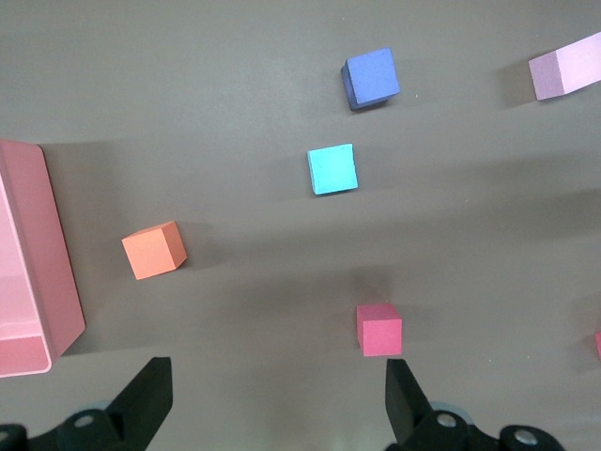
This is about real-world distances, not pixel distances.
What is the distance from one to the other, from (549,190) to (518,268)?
5.22 inches

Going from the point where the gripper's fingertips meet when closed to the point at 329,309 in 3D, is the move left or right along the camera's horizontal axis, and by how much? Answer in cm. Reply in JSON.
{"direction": "right", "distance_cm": 5.3}

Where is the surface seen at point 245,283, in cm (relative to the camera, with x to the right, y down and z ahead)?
(-9.4, 8.7, 59.1)

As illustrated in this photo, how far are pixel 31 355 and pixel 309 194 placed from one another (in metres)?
0.482

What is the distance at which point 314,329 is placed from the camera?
610 millimetres

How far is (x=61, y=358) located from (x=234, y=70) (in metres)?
0.553

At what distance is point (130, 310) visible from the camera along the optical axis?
597mm

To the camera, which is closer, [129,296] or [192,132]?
[192,132]

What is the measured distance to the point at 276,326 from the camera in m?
0.607

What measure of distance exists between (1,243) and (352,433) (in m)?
0.664

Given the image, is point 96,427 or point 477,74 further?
point 477,74

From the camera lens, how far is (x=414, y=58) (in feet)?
1.726

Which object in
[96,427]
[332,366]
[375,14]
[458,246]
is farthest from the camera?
[332,366]

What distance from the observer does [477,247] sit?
586 mm

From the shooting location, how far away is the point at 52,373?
2.027 feet

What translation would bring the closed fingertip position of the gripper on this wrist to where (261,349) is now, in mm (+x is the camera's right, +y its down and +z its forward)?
(-61, 140, 451)

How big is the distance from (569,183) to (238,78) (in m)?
0.536

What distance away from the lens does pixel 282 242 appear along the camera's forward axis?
22.78 inches

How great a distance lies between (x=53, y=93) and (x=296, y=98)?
13.92 inches

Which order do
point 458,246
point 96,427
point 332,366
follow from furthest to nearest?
1. point 332,366
2. point 458,246
3. point 96,427

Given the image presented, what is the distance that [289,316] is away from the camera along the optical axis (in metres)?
0.604

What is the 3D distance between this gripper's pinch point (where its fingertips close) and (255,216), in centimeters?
41.8

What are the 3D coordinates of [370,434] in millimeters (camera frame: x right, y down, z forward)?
(121, 371, 654)

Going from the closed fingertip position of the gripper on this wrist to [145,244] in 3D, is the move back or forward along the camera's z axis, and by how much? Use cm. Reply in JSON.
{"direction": "forward", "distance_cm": 34.4}

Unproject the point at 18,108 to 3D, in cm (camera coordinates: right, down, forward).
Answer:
(-41.8, -17.7, 52.9)

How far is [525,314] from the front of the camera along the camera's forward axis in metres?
0.612

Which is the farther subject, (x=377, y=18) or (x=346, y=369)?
(x=346, y=369)
